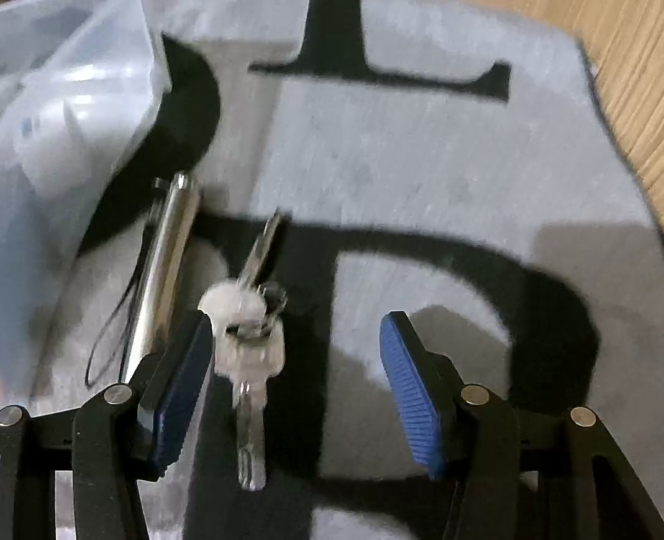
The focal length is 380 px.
[request] Depth-wise, the grey mat at (459,164) or the metal pen at (168,263): which comes first?
[reply] the metal pen
[request] Depth estimate for the keys at (248,344), please. A rough figure will do. Don't use digits.
[reply] five inches
[request] Determine the distance from the metal pen at (168,263) to the grey mat at (459,164). A rough figure will do. Don't use digits.
[reply] six inches
[request] In this picture, how far from the camera is the spot at pixel (145,365)? A rough figure will do. Don't use digits.
[reply] three inches
[request] Guess how far the spot at pixel (400,319) is from the lens. A rough figure will do. Don't use digits.
[reply] four inches
[request] Is it more than 3.4 inches from the camera to the spot at pixel (45,176)?
[reply] yep
[request] Depth estimate for the spot at pixel (284,271), please. A rough figure will do. Don't use digits.
[reply] six inches
[request] How far from the keys at (248,344) is the spot at pixel (209,222)? A rough figure will do. Don't use digits.
[reply] two inches
